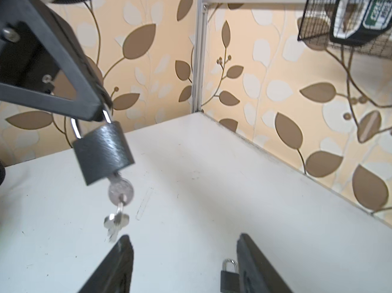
Find which of the point at (7, 279) and the table seen at (233, 189) lies farther from the camera. The table seen at (233, 189).
distance camera the grey padlock seen at (102, 153)
Roughly is fine. 12 cm.
What's the depth to the key seen at (120, 191)? Roughly is fine. 12 cm.
